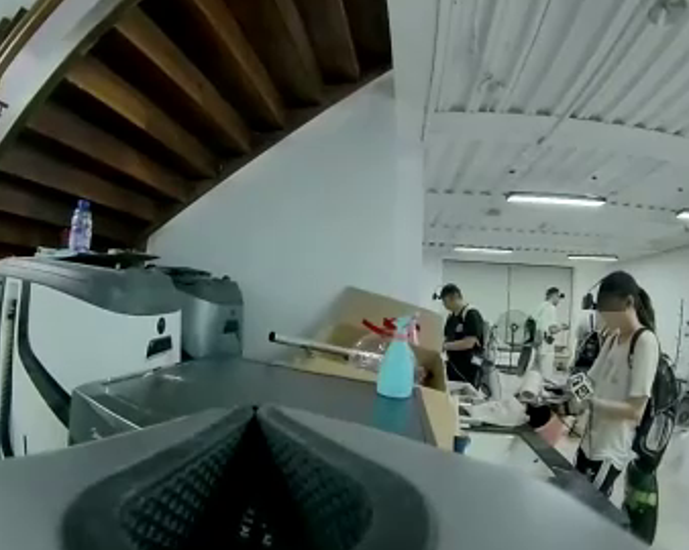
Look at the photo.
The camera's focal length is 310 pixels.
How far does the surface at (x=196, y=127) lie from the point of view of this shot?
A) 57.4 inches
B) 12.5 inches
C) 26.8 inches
A
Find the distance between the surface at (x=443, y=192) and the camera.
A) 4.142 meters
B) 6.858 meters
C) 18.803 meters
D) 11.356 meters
A
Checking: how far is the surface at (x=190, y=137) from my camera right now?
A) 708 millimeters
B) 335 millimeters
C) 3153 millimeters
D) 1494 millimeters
D
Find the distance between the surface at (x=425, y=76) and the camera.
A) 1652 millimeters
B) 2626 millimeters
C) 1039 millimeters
A
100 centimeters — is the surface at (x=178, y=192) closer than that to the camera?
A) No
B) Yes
A
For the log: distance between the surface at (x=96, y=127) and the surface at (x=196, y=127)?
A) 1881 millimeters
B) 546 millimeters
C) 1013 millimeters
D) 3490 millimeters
B
